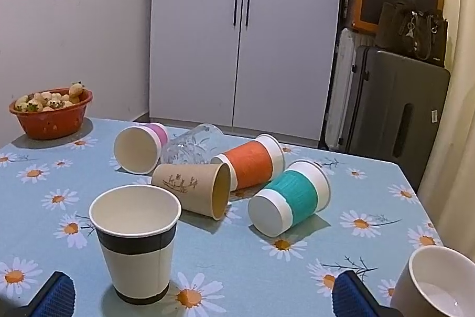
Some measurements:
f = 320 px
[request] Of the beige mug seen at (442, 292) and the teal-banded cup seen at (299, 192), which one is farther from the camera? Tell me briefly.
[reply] The teal-banded cup is more distant.
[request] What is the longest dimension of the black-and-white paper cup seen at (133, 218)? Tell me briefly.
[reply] around 105 mm
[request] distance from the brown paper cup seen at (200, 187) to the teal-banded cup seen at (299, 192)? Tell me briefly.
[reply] My estimate is 116 mm.
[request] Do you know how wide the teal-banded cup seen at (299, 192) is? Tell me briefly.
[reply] 60 mm, roughly.
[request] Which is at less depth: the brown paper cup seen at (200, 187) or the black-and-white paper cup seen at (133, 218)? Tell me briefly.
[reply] The black-and-white paper cup is the nearer one.
